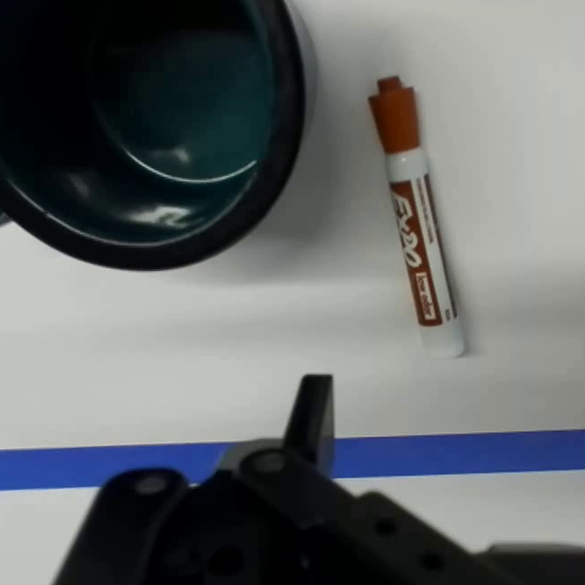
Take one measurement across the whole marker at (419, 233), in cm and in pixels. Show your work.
Actual span: about 12.3 cm
Opposite edges: (387, 77), (445, 356)
Span in pixels = sqrt((445 - 387)^2 + (356 - 77)^2) = 285 px
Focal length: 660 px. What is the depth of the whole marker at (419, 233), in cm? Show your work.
Depth = focal length * actual span / span in pixels = 660 * 12.3 / 285 = 28.5 cm
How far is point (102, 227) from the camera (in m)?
0.206
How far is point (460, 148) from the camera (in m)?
0.278
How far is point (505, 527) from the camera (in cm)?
35.5
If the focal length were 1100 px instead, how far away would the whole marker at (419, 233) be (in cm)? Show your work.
Depth = focal length * actual span / span in pixels = 1100 * 12.3 / 285 = 47.5 cm
